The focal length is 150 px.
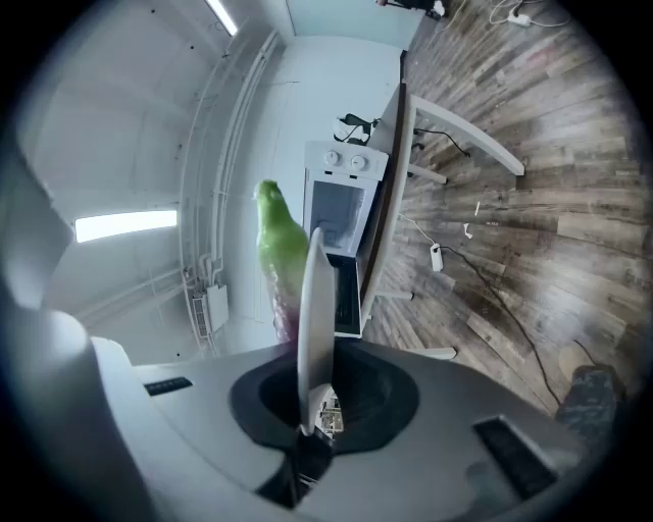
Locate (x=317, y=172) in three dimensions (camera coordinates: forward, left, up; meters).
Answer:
(0.448, 0.033, 0.270)

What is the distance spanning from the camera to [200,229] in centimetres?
233.2

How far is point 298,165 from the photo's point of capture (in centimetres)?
238.9

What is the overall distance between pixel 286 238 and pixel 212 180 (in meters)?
3.091

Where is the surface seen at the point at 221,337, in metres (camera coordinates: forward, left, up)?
(3.212, 2.703, -2.027)

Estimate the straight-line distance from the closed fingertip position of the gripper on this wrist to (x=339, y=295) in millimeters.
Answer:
386

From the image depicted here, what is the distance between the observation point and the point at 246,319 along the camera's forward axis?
320.4 cm

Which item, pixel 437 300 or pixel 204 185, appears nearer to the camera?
pixel 437 300

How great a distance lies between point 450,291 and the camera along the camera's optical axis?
0.910m

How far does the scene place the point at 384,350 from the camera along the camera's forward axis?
0.258 feet

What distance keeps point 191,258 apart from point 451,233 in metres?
3.606

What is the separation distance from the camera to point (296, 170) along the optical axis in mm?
2414

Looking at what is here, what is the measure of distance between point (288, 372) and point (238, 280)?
3444mm

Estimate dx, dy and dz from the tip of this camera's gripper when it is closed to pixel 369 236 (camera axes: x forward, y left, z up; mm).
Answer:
(421, -153, 132)

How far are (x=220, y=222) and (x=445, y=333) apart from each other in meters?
3.238

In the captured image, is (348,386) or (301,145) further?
(301,145)

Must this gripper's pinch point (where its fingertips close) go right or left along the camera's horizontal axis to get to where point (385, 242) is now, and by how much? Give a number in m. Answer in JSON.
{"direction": "right", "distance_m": 0.196}

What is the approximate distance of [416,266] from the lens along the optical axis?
1.415 m

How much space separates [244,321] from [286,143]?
12.576ft

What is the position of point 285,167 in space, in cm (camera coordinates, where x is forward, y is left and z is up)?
(239.6, 74.5, 157.5)

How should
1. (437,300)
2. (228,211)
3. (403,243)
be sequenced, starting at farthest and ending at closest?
(228,211)
(403,243)
(437,300)

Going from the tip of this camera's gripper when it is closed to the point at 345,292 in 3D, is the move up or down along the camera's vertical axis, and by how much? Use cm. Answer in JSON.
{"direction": "down", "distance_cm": 5.8}

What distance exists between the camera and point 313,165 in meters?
0.410

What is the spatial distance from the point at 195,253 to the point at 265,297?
1.607 meters

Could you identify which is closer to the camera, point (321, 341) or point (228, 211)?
point (321, 341)

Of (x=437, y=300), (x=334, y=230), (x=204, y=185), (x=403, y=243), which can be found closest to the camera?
(x=334, y=230)

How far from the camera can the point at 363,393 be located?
71 millimetres
